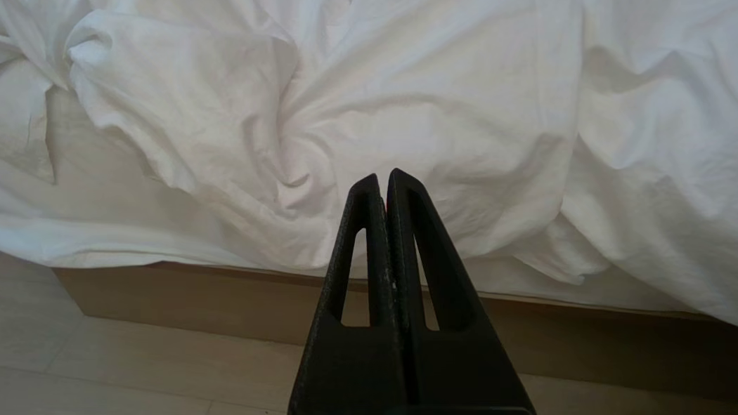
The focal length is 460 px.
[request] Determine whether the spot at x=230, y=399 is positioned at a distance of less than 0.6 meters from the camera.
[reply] no
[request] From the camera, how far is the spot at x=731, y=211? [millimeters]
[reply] Its depth is about 394 millimeters.
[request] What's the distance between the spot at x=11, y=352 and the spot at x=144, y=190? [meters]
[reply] Straight line: 0.589 meters.
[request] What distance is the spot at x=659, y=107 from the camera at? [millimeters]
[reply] I'd say 410 millimeters.
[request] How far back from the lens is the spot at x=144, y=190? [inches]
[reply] Around 22.8 inches.
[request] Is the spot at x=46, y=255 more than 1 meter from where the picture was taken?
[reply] no
